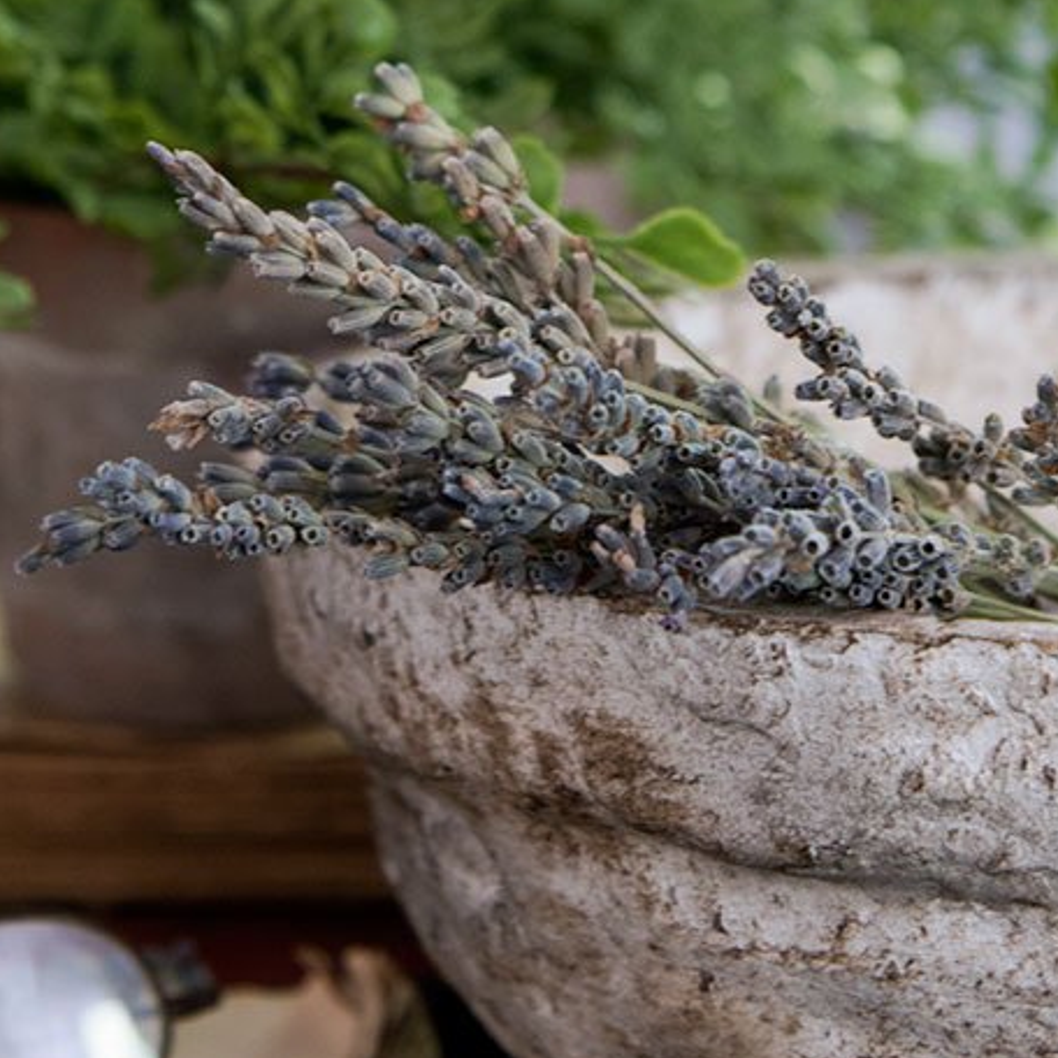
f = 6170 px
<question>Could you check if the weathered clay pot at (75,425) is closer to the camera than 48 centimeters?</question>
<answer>no</answer>
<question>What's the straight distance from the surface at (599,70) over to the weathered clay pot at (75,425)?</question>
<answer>8.5 centimeters</answer>
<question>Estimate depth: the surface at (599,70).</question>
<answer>83.6 centimeters</answer>
